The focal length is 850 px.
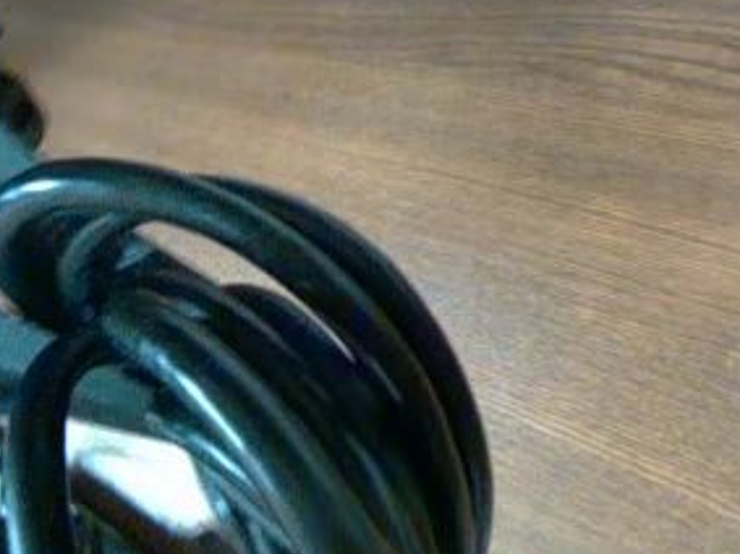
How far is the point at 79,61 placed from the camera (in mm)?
730

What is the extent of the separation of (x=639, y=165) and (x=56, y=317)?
319mm

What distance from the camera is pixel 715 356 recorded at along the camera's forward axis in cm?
34.2

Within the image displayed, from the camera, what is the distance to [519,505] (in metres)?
0.38

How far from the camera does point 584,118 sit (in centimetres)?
41.6

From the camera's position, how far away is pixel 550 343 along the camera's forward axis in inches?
15.40

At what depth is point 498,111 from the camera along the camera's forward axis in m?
0.45

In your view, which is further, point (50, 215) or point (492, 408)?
point (492, 408)

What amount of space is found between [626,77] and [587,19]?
0.04m

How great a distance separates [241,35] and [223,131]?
74 millimetres

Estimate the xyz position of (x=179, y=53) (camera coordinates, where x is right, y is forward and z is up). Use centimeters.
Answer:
(-13.7, 64.5, 16.3)

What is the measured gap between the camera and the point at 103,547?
50.3 cm

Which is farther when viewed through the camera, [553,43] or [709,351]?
[553,43]

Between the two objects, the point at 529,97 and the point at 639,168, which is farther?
the point at 529,97

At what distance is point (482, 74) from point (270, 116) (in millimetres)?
159

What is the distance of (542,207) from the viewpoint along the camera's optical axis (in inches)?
16.33

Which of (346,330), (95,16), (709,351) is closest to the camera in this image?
(346,330)

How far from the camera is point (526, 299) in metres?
0.41

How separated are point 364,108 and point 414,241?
0.10 meters

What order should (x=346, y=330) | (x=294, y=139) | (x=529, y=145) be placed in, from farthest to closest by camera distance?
(x=294, y=139)
(x=529, y=145)
(x=346, y=330)

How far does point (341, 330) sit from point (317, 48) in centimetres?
47.8

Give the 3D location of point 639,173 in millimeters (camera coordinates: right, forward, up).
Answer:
(127, 388, 48)

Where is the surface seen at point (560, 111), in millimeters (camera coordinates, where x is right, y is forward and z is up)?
(98, 425, 84)
